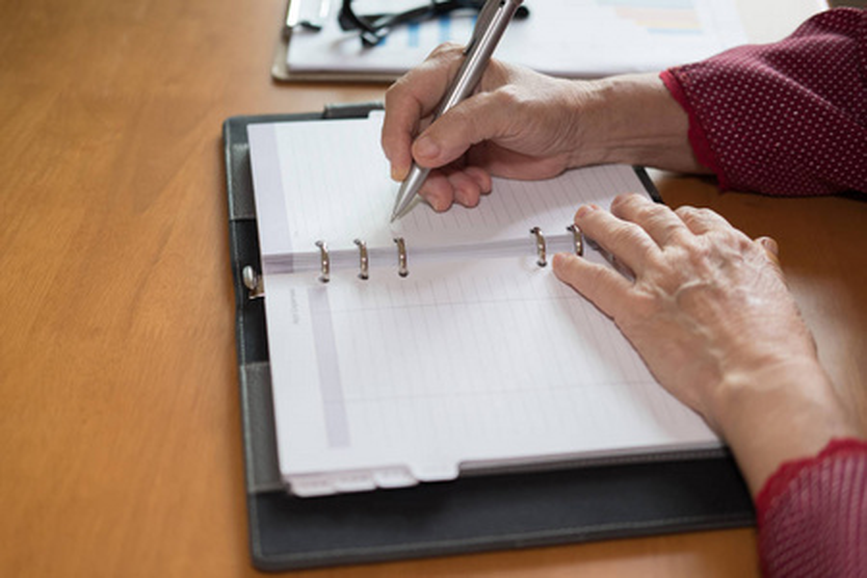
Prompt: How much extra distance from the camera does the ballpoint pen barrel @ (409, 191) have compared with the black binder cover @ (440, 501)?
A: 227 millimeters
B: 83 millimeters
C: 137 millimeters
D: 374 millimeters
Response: C

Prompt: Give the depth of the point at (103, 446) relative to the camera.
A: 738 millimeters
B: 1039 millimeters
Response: A

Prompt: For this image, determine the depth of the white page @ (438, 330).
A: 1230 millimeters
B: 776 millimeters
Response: B

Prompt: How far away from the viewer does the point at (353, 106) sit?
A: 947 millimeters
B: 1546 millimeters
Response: A

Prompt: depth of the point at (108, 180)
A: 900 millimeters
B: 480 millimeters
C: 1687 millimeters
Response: A

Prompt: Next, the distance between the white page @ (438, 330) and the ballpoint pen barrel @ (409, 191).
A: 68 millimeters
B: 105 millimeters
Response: B

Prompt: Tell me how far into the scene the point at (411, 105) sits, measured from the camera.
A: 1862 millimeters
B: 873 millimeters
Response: B

